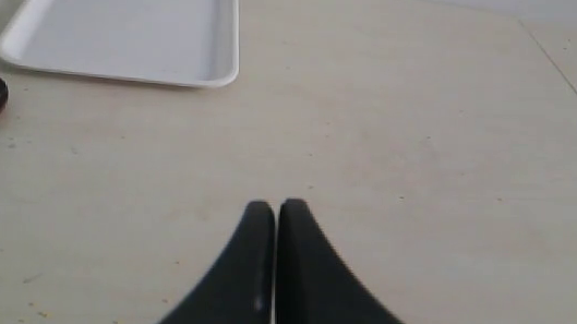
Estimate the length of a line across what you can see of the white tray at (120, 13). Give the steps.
Real size ~ 19.5 cm
Edge pixels: (25, 1), (237, 25)
Size in pixels = sqrt((237 - 25)**2 + (25 - 1)**2) = 213 px
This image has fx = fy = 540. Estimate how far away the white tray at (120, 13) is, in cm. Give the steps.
Distance from the camera = focal length * real size / size in pixels = 540 * 19.5 / 213 = 49.4 cm
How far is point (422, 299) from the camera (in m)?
0.326
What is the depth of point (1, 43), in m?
0.437
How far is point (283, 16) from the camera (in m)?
0.591
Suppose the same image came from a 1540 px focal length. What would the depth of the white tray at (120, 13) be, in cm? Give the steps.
Distance from the camera = focal length * real size / size in pixels = 1540 * 19.5 / 213 = 141.0 cm
